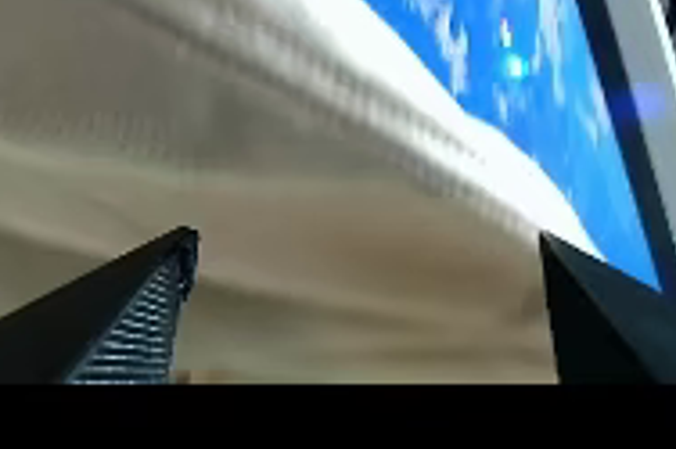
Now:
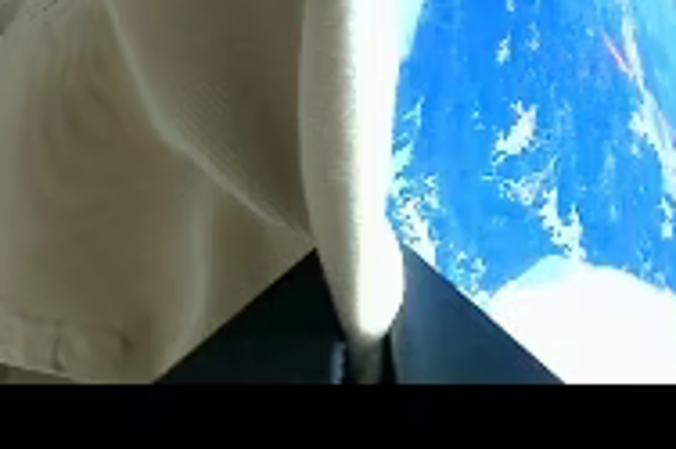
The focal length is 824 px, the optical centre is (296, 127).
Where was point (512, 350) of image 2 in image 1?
on the gripper
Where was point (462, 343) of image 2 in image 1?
on the gripper
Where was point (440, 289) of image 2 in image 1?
on the gripper
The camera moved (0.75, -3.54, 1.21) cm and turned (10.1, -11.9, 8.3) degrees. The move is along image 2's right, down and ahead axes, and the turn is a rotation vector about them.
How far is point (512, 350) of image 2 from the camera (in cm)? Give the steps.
Same point in image 1: it moves with the camera, so can't triangulate
Estimated depth ≈ 11.1 cm
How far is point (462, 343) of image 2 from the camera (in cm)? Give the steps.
Same point in image 1: it moves with the camera, so can't triangulate
Estimated depth ≈ 11.8 cm
